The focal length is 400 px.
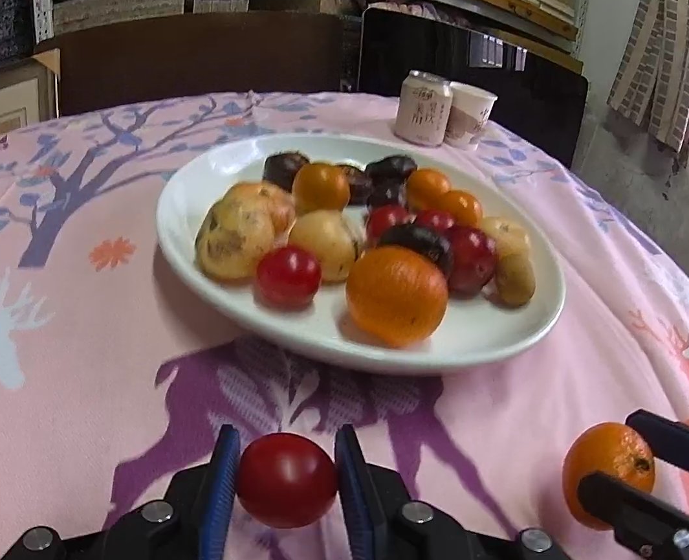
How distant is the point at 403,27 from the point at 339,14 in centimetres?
22.8

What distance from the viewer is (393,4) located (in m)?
1.084

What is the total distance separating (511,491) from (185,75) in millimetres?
1173

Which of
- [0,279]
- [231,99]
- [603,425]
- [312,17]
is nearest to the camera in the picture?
[603,425]

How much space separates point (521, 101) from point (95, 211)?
4.636 feet

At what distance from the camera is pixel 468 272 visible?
0.704 ft

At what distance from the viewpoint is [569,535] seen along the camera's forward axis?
0.130 metres

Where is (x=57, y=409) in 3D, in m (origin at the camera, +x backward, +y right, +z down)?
(-0.134, -0.125, 0.053)

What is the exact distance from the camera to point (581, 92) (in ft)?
4.182

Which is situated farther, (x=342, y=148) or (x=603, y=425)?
(x=342, y=148)

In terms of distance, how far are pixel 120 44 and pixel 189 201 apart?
1.002 meters

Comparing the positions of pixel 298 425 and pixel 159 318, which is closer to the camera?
pixel 298 425

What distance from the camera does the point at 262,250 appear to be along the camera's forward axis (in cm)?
18.9

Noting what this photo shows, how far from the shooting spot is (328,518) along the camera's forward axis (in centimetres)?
12.6

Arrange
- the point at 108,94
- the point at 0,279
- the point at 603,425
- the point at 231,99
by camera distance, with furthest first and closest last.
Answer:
the point at 108,94, the point at 231,99, the point at 0,279, the point at 603,425

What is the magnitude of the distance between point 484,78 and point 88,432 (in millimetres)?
1390

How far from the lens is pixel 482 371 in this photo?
198 mm

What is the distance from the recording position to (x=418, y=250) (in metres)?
0.197

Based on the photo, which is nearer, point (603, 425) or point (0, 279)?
point (603, 425)

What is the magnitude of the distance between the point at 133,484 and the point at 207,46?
1147mm

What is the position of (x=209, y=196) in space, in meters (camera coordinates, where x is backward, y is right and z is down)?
(-0.254, -0.088, -0.058)

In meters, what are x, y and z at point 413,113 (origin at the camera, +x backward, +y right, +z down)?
(-0.463, 0.091, -0.208)

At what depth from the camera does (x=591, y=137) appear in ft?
4.615
